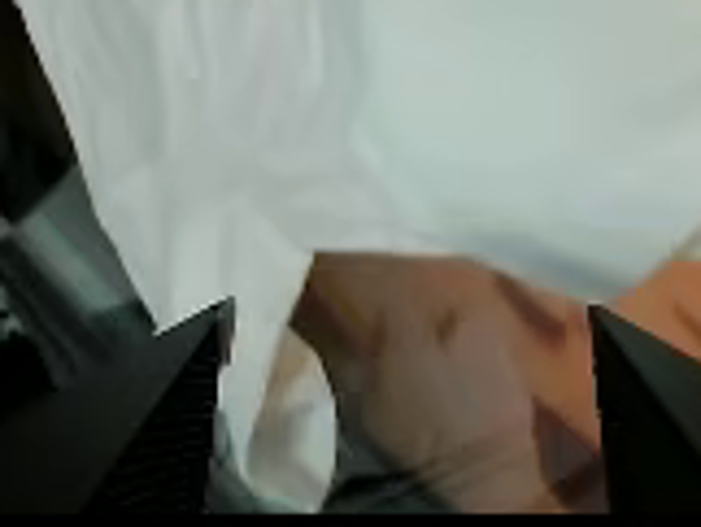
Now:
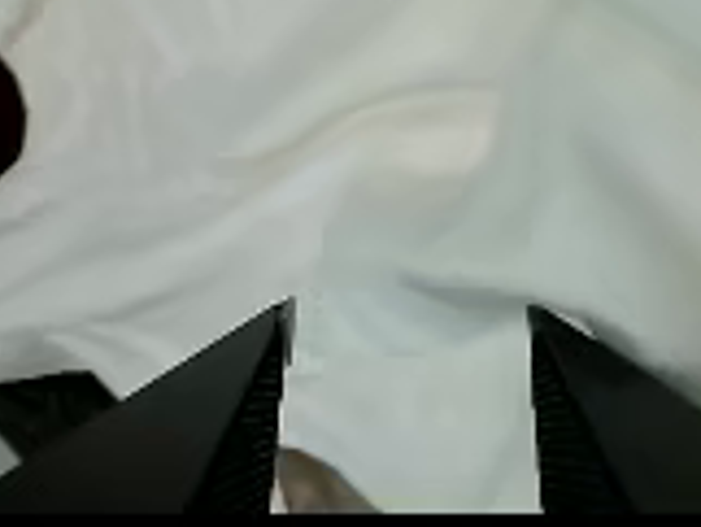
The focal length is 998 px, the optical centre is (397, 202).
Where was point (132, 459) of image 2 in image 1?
on the gripper
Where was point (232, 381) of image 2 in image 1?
on the gripper
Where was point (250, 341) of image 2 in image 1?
on the gripper
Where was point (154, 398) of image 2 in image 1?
on the gripper
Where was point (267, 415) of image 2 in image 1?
on the gripper
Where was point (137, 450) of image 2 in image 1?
on the gripper
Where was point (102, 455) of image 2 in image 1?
on the gripper
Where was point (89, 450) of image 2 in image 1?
on the gripper
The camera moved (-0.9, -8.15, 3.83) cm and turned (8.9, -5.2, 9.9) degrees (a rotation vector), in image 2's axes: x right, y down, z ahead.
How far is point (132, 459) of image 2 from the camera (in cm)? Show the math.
Same point in image 1: it moves with the camera, so can't triangulate
Estimated depth ≈ 14.0 cm
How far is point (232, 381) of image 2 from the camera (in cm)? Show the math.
Same point in image 1: it moves with the camera, so can't triangulate
Estimated depth ≈ 16.7 cm
